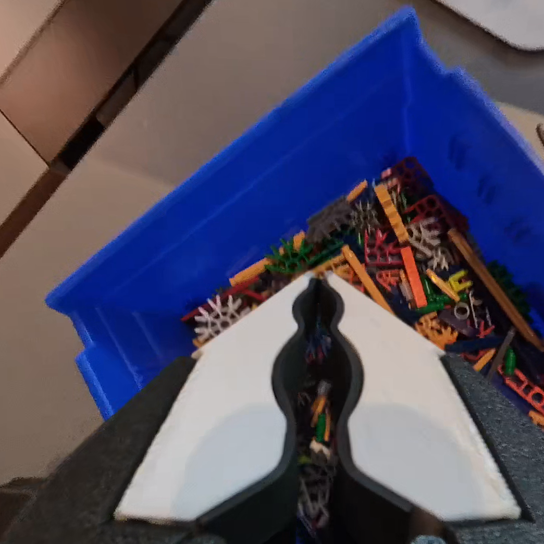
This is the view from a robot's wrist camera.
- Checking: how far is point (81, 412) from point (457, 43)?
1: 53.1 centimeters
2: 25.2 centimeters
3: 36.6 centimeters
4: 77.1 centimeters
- 3
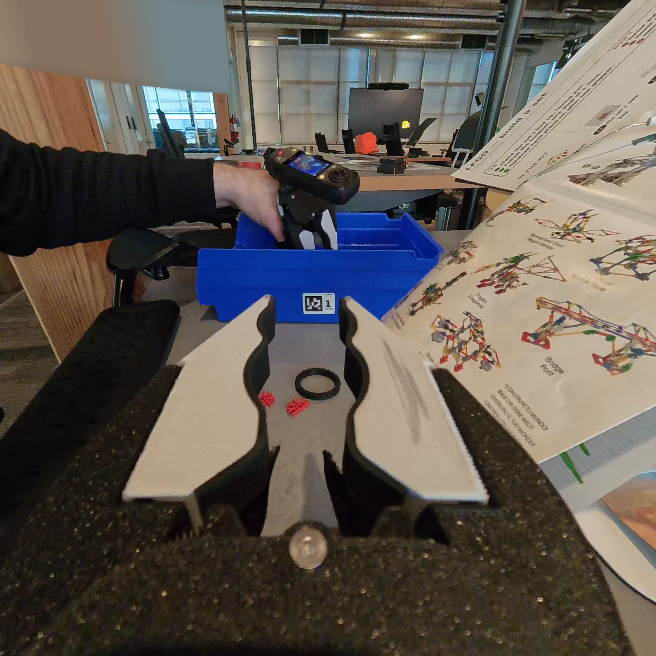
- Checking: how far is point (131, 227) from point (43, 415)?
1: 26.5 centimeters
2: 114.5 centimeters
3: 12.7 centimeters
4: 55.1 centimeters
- 1
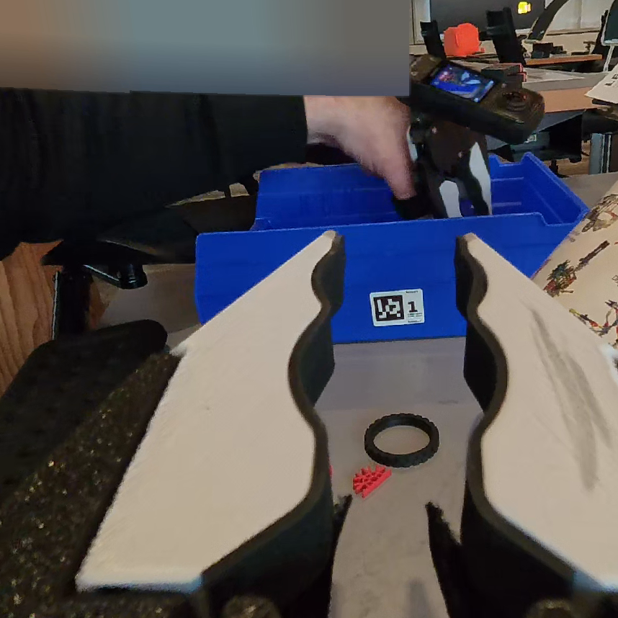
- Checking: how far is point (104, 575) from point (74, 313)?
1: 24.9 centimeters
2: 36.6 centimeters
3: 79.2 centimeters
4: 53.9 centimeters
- 4
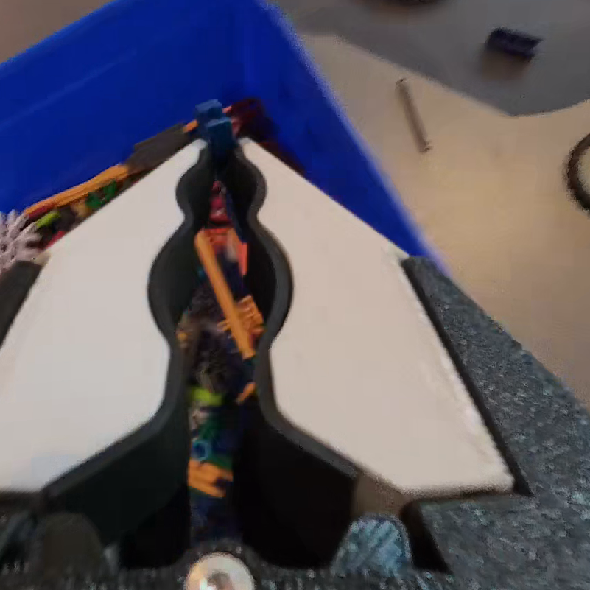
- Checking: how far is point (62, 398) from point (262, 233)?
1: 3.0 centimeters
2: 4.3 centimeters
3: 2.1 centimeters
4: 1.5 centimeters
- 2
